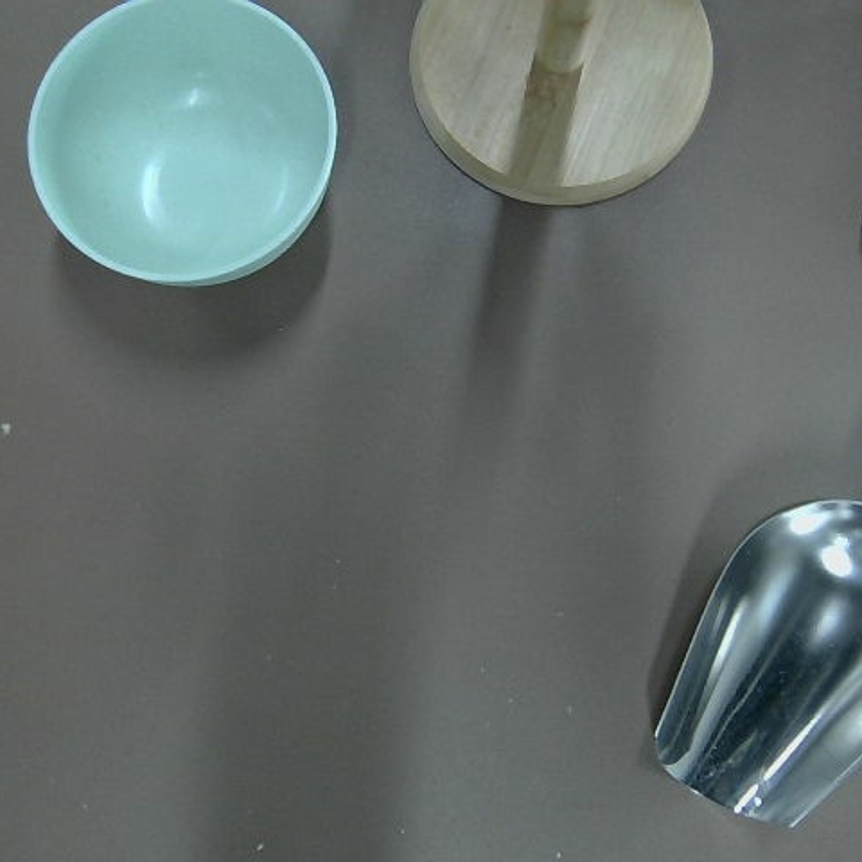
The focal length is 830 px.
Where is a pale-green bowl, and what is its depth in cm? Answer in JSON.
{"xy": [184, 142], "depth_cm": 40.6}
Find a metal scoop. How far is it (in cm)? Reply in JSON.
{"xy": [807, 667], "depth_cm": 35.4}
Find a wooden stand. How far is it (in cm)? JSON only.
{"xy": [562, 92], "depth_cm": 40.6}
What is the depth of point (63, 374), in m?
0.404
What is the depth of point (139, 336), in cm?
40.6
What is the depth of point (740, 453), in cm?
39.2
